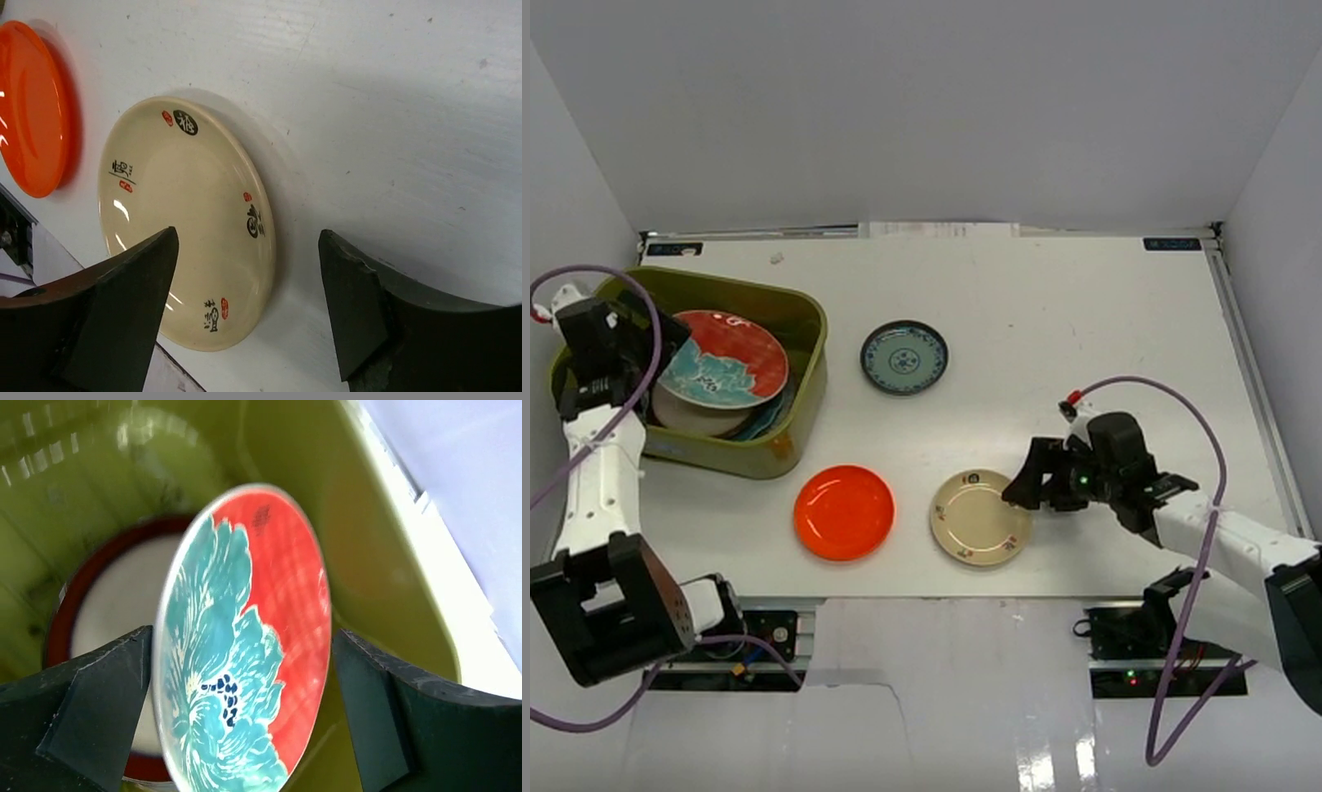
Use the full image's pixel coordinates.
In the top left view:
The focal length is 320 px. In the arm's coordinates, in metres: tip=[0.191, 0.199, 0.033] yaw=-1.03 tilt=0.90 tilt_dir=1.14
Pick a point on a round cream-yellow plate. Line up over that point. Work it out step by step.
Round cream-yellow plate: at (180, 212)
Where the gripper would land: (262, 231)
Gap right in the image ≈ -0.067 m
Gap up in the image ≈ -0.001 m
Image right, in the arm's axes = (cos(yaw), sin(yaw)) = (cos(-1.03), sin(-1.03)) = (0.515, -0.857)
Image up, in the arm's axes = (-sin(yaw), cos(yaw)) = (0.857, 0.515)
Move = gap right * image right + gap up * image up = -0.067 * (0.515, -0.857) + (-0.001) * (0.857, 0.515) = (-0.035, 0.057) m
Goal = tip + move = (0.191, 0.199) + (-0.035, 0.057) = (0.156, 0.256) m
Length of the move = sqrt((-0.035)^2 + 0.057^2) = 0.067 m
Lined up before moving (within 0.02 m)? 0.067 >= 0.02, so no
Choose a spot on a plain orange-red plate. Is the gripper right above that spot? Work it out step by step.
Plain orange-red plate: at (32, 105)
Where the gripper would land: (262, 231)
Gap right in the image ≈ -0.262 m
Gap up in the image ≈ 0.075 m
Image right, in the arm's axes = (cos(yaw), sin(yaw)) = (cos(-1.03), sin(-1.03)) = (0.515, -0.857)
Image up, in the arm's axes = (-sin(yaw), cos(yaw)) = (0.857, 0.515)
Move = gap right * image right + gap up * image up = -0.262 * (0.515, -0.857) + 0.075 * (0.857, 0.515) = (-0.071, 0.263) m
Goal = tip + move = (0.191, 0.199) + (-0.071, 0.263) = (0.120, 0.462) m
Length of the move = sqrt((-0.071)^2 + 0.263^2) = 0.272 m
Lined up (within 0.02 m)? 0.272 >= 0.02, so no
